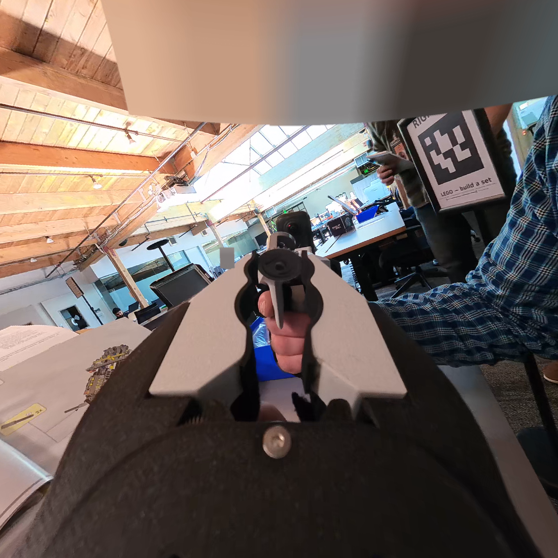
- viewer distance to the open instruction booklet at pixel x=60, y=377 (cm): 35.0
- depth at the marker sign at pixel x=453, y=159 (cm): 59.5
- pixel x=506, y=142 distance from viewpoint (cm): 73.6
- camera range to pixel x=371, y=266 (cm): 236.1
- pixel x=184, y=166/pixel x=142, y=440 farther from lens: pixel x=184, y=166
